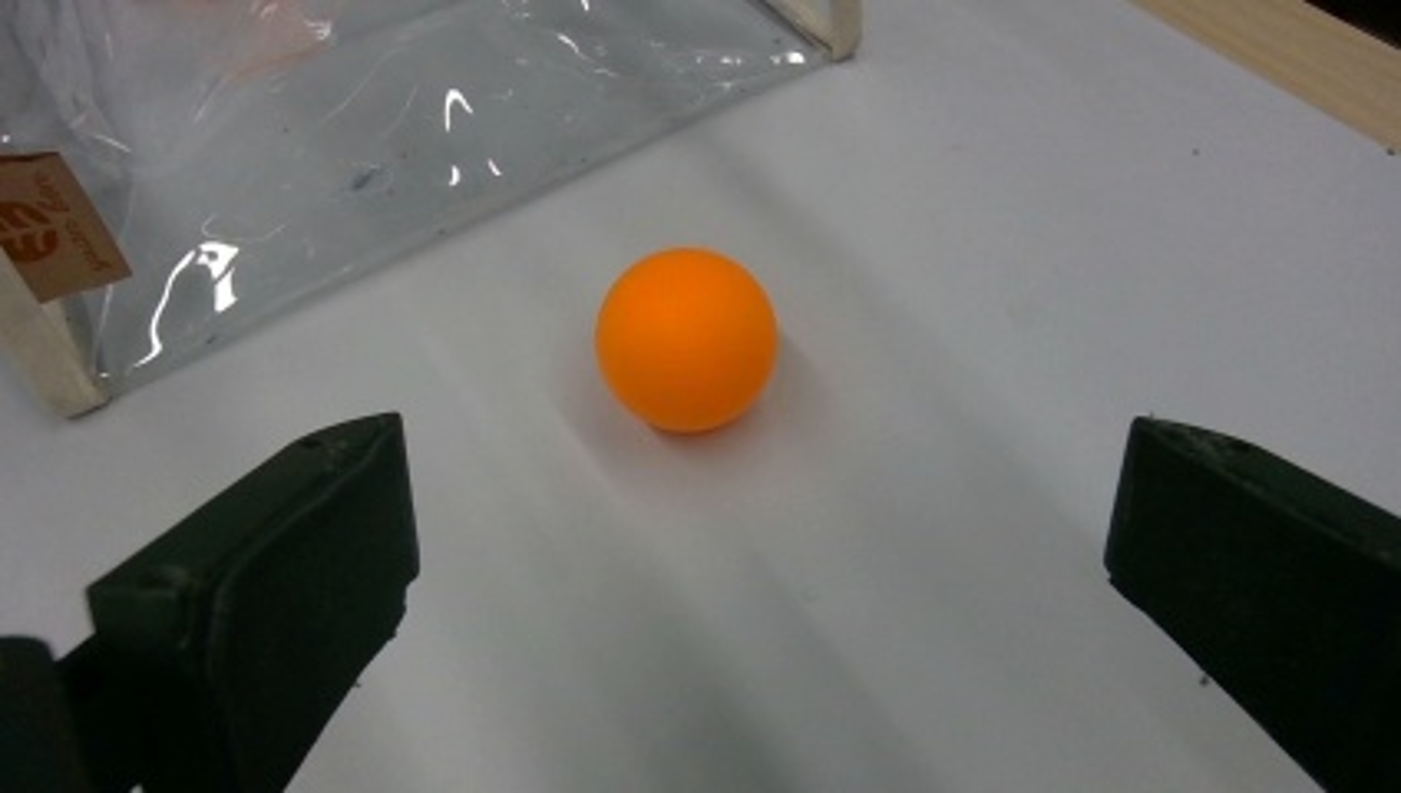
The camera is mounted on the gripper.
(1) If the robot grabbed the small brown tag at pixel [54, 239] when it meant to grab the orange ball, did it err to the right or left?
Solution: Left
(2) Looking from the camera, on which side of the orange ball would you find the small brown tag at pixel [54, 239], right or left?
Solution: Left
